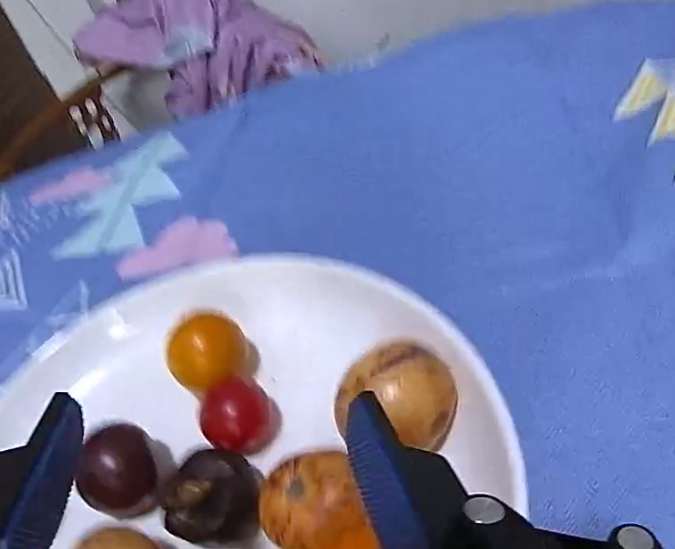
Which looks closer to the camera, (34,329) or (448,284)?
(448,284)

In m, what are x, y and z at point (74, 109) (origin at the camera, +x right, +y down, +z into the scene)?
(-0.527, -0.343, 0.992)

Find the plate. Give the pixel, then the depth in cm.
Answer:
[304, 299], 25.1 cm

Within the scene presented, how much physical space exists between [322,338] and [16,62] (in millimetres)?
1309

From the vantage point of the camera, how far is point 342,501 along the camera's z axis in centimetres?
16.7

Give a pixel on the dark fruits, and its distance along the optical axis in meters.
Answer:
(212, 496), 0.185 meters

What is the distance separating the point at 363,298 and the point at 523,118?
19.4 cm

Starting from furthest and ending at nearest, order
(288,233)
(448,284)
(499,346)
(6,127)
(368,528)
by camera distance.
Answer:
(6,127)
(288,233)
(448,284)
(499,346)
(368,528)

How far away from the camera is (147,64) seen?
95.6 centimetres

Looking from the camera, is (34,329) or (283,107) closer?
(34,329)

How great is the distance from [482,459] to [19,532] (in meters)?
0.146

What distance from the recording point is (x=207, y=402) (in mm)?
214

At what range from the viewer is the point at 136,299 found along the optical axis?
27.1 cm

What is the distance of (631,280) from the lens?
237 mm

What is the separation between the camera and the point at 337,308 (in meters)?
0.242

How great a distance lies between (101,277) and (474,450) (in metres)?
0.273

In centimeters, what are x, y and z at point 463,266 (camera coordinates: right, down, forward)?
(6.4, -0.4, 27.3)

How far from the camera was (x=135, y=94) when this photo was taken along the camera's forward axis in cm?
117.4

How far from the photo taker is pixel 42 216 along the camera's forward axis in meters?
0.435
